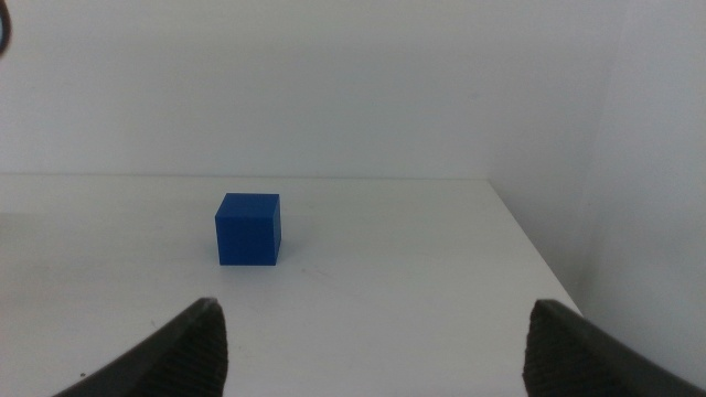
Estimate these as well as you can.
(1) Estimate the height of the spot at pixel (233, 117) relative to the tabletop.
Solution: About 8 cm
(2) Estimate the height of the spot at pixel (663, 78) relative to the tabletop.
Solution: About 16 cm
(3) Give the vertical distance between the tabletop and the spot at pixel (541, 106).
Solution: About 10 cm
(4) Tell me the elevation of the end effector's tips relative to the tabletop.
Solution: About 18 cm
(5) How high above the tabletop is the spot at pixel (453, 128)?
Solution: About 7 cm
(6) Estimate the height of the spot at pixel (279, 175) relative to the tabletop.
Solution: About 0 cm
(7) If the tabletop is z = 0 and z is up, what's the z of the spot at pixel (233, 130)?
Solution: About 6 cm
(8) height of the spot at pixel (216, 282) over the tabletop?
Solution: About 0 cm
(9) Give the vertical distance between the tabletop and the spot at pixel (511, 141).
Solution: About 5 cm
